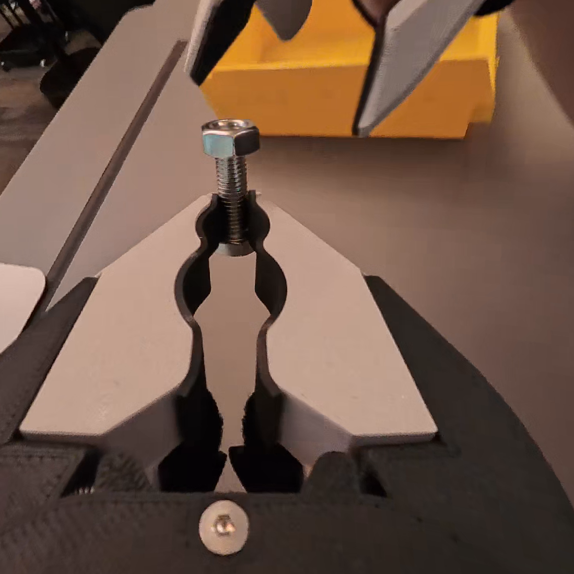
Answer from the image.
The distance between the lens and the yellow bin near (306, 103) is 0.417 meters.
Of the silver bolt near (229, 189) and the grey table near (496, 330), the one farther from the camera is the grey table.
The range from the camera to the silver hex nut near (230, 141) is 0.114 meters.
